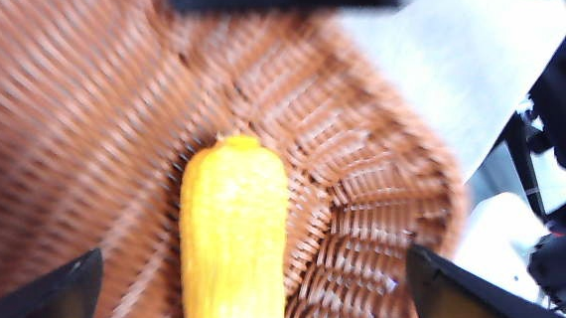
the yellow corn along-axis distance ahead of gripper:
5 cm
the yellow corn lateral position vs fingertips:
1 cm to the left
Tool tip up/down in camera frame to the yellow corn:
down
